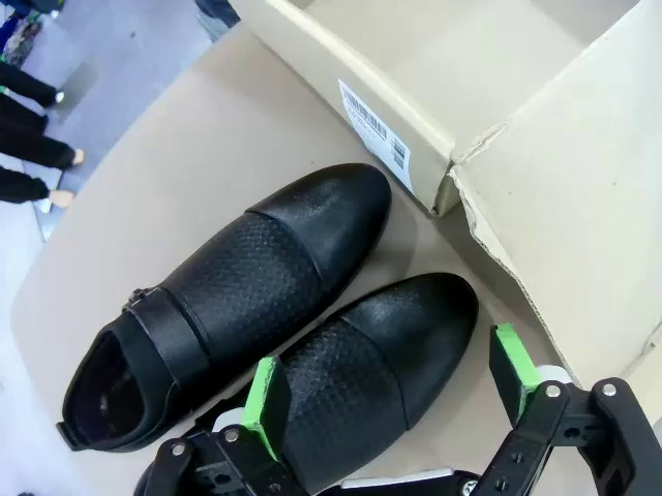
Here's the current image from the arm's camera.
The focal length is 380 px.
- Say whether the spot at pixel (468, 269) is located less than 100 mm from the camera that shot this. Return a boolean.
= False
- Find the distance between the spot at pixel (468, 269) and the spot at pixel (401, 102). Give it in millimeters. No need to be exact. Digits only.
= 141
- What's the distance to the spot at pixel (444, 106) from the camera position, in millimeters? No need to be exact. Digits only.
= 243
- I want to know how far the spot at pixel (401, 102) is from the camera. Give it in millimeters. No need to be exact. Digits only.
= 128
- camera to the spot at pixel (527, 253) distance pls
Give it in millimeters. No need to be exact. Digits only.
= 134
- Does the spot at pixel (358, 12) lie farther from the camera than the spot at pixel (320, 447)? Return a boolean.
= True
